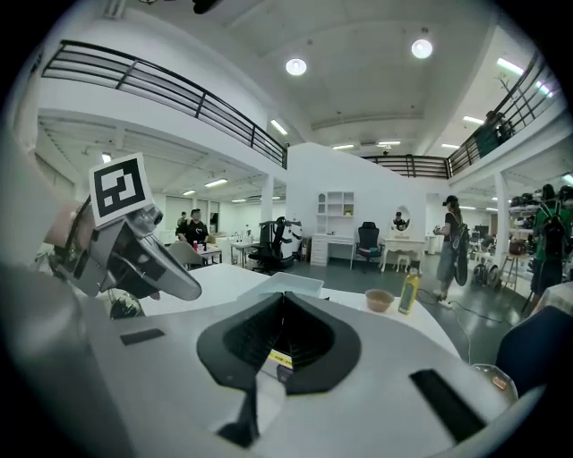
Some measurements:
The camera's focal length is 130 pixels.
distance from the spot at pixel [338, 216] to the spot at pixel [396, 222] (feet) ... 4.7
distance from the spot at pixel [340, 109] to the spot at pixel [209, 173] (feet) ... 18.8
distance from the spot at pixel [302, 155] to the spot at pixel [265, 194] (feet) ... 5.6
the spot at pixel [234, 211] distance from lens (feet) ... 23.1
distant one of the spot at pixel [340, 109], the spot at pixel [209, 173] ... spot at pixel [340, 109]
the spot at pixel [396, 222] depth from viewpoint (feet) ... 9.0
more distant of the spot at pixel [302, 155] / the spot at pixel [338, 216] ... spot at pixel [302, 155]
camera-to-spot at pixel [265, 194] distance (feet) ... 11.7
